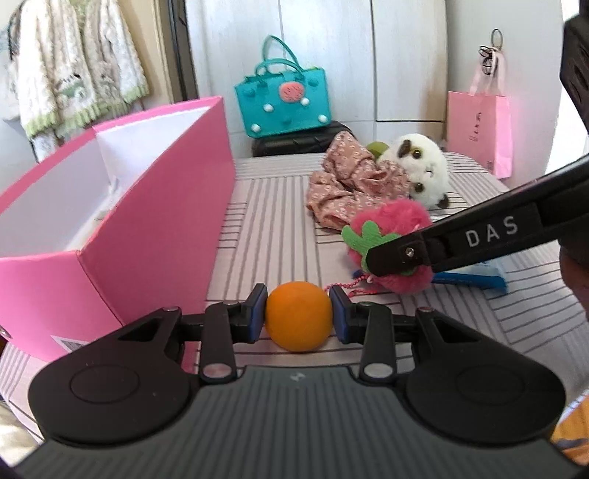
Prompt: What's the depth to the pink paper bag at (478, 133), in centimetres?
Response: 72.2 centimeters from the camera.

Prompt: Which is nearer to the camera, would you say: the open pink box at (154, 228) or the spot at pixel (216, 48)?
Response: The open pink box at (154, 228) is nearer the lens.

Prompt: Find the distance between the orange soft ball at (298, 317) and the camera. (Unit: centimetres)
Response: Roughly 13.3 centimeters.

Prompt: Of the spot at pixel (163, 208) and the spot at pixel (306, 147), which is a longer way from the camera?
Response: The farther one is the spot at pixel (306, 147).

Prompt: closest to cam between the spot at pixel (379, 179) and the spot at pixel (72, 258)?
Response: The spot at pixel (72, 258) is closest.

Prompt: Along the viewing direction, how far away is the spot at pixel (117, 383), in centimetres?
Response: I'd say 4.7 centimeters.

Prompt: Give the depth of the spot at pixel (494, 174) relative to the camera. (Unit: centimetres)
Response: It's about 67.7 centimeters away.

